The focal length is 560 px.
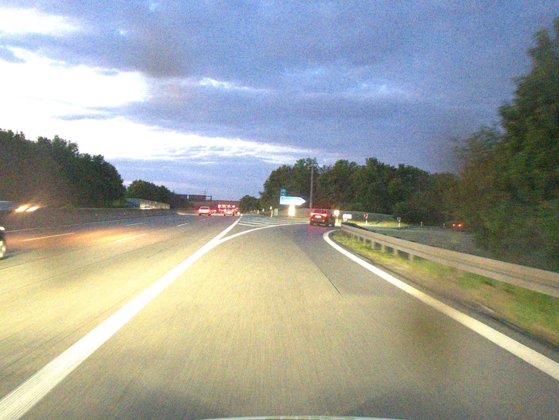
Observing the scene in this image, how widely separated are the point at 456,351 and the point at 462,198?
75.4 feet

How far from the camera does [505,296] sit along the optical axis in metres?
9.37

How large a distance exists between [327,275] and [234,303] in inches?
164

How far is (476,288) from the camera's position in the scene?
10.5 metres

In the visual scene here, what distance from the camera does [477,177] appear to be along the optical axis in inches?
963

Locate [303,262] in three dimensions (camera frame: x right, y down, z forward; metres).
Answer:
(0.66, 1.35, 15.27)

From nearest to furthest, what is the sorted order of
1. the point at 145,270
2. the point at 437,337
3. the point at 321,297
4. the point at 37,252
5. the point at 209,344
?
the point at 209,344
the point at 437,337
the point at 321,297
the point at 145,270
the point at 37,252

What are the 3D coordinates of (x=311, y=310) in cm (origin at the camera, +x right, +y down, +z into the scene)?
(47, 141, 831)

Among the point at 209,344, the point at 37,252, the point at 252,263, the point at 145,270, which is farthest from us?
the point at 37,252

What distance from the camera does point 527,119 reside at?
19.2 meters

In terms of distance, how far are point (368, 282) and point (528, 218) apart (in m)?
8.07

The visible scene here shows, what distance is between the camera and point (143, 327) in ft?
23.0

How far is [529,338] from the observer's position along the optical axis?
667 centimetres

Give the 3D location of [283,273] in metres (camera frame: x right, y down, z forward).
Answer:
(0.09, 1.35, 12.63)

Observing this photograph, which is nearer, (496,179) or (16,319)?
(16,319)

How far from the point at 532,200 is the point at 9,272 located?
15.9 m

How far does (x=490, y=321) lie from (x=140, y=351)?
4.63 meters

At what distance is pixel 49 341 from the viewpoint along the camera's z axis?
6.25 metres

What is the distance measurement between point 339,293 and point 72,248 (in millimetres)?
12030

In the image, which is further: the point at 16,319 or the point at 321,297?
the point at 321,297

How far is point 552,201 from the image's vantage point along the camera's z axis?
17.9 m

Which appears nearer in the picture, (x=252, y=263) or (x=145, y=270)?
(x=145, y=270)

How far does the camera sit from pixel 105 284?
10.7 metres
